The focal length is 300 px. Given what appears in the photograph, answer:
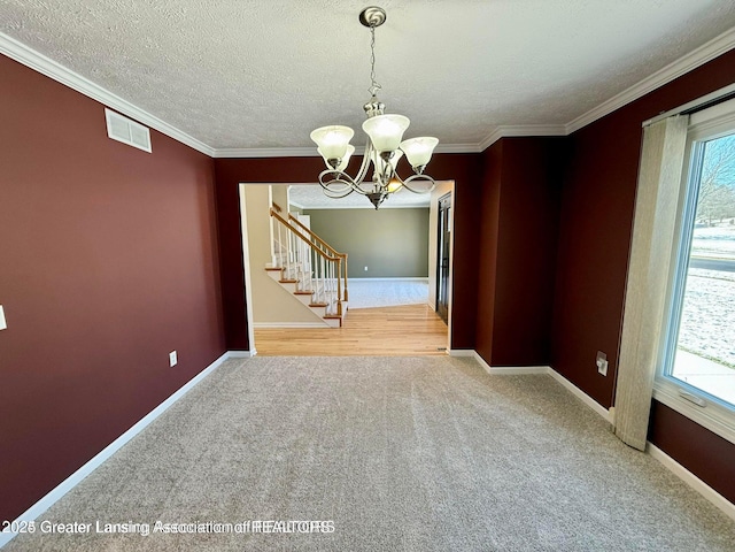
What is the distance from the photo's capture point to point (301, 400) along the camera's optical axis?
8.64 ft

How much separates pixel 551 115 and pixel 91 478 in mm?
4145

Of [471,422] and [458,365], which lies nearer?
[471,422]

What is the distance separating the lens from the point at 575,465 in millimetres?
1847

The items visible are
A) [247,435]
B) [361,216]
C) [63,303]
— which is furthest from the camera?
[361,216]

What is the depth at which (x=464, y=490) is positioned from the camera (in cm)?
167

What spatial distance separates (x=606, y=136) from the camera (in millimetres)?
2299

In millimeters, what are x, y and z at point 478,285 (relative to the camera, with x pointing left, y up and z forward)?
(-1278, -113, 3432)

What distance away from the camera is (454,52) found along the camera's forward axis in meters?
1.59

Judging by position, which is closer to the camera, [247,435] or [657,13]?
[657,13]

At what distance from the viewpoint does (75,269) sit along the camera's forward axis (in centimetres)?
178

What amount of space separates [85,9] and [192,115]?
1.14 m

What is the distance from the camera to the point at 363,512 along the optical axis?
60.6 inches

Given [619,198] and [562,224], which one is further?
[562,224]

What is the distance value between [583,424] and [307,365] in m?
2.60

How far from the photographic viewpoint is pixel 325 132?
1426 millimetres

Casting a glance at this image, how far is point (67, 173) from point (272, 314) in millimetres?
3492

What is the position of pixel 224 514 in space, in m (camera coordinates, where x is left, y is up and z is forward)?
(0.74, -1.24, 1.54)

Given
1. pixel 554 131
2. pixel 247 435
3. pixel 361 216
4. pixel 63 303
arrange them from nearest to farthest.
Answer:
1. pixel 63 303
2. pixel 247 435
3. pixel 554 131
4. pixel 361 216

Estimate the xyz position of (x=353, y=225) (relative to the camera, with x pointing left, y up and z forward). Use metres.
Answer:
(0.45, 1.57, 9.34)

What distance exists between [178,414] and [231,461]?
0.88 m

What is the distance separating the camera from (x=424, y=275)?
376 inches

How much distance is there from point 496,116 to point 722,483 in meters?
2.68
